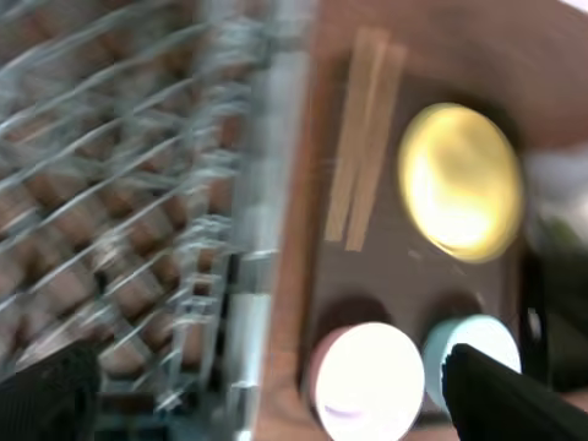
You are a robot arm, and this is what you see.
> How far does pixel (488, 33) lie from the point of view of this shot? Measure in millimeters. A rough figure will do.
562
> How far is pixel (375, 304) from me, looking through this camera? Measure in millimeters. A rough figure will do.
448
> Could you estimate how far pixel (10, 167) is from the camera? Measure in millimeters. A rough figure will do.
297
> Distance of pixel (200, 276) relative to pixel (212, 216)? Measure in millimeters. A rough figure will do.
56
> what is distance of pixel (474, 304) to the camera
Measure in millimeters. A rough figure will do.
514
